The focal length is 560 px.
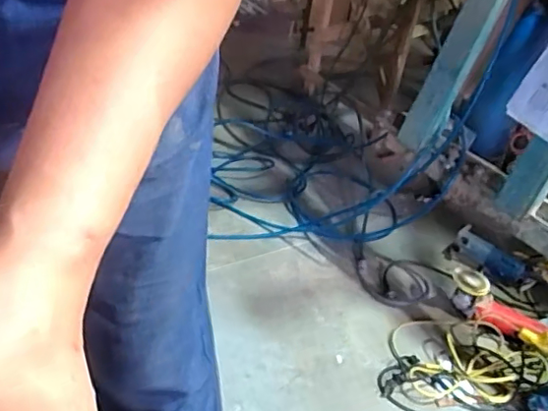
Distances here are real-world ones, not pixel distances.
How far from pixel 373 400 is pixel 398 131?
63.8 cm

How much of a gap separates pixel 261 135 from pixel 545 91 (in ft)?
3.656

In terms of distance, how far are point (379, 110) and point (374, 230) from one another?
0.507 metres

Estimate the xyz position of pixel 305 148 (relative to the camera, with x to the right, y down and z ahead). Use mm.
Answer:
(119, -209, 2084)

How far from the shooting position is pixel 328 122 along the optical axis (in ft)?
6.831

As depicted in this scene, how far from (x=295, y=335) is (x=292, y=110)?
3.576 feet

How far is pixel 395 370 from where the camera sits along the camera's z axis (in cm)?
123.1

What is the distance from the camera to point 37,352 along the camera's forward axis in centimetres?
21.7

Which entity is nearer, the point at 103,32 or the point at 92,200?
the point at 92,200

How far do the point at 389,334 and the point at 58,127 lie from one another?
3.913 ft

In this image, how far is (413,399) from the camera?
117.3 centimetres

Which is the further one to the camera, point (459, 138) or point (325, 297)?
point (325, 297)

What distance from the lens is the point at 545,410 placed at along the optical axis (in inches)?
43.16

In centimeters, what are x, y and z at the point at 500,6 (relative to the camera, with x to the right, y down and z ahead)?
(47.7, -41.9, 115.7)

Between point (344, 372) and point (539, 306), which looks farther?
point (539, 306)

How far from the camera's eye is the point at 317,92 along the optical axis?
234.3cm

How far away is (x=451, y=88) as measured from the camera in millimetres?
1291

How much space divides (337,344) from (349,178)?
733mm

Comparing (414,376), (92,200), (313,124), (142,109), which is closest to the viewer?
(92,200)

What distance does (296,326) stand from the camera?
1.362 m

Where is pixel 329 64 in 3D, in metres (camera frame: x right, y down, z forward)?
(0.217, -0.550, 2.188)

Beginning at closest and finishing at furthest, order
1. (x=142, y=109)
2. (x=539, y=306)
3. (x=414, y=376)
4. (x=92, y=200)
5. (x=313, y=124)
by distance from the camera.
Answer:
(x=92, y=200) → (x=142, y=109) → (x=414, y=376) → (x=539, y=306) → (x=313, y=124)

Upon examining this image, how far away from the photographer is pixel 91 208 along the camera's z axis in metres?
0.252
